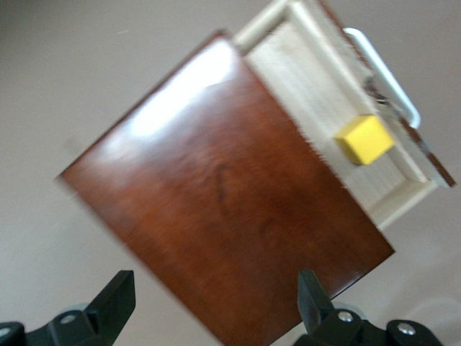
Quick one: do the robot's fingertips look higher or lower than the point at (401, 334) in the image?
higher
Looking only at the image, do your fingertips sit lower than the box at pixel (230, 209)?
yes
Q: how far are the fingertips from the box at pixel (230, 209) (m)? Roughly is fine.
0.17 m
